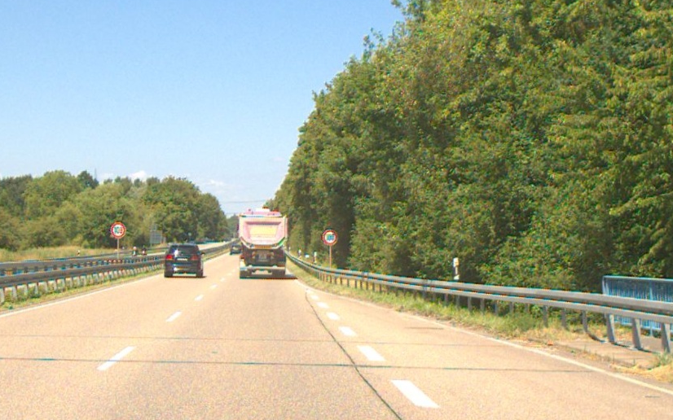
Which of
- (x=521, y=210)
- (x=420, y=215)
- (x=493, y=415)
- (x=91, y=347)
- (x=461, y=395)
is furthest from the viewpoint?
(x=420, y=215)

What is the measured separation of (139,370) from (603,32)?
61.4 ft

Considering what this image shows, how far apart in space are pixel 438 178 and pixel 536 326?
13527mm

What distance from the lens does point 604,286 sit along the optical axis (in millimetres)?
26436

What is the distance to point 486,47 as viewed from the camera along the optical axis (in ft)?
126

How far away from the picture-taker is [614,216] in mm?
27432

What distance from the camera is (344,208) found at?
66116mm

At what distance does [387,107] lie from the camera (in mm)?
41330

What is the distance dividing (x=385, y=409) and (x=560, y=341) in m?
11.2

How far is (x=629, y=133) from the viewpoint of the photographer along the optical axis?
29.8m

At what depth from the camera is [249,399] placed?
13862 mm

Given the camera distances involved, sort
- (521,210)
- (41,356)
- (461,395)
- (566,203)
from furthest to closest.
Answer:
(521,210)
(566,203)
(41,356)
(461,395)

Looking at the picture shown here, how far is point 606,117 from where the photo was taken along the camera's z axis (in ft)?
91.2

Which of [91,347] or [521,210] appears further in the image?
[521,210]

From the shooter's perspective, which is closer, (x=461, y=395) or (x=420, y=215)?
(x=461, y=395)

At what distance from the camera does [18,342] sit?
71.1 feet

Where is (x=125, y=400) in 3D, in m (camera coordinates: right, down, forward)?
(-2.19, 1.89, 13.51)

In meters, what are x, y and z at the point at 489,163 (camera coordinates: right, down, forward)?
(3.85, -1.12, 33.64)

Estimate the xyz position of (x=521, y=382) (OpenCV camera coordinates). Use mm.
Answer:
(2345, 2085, 16831)

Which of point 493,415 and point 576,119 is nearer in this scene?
point 493,415

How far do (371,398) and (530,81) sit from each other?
2181 centimetres

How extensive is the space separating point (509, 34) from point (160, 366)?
23.7 m

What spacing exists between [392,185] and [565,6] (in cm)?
934
